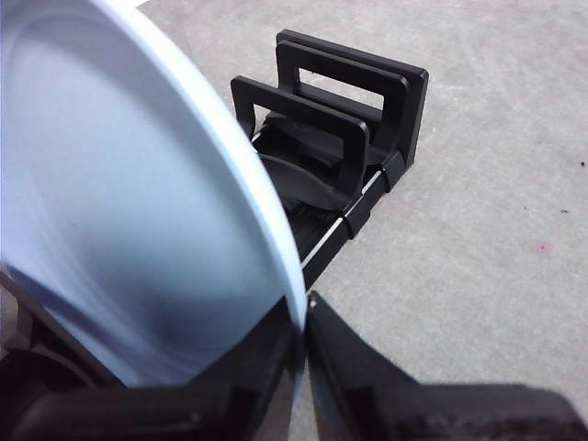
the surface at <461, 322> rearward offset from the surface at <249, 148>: 14.9 centimeters.
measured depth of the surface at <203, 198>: 12.6 centimeters.
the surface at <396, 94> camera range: 27.8 centimeters.
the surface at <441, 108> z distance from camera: 37.0 centimeters.
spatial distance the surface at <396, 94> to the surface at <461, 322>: 15.0 centimeters.
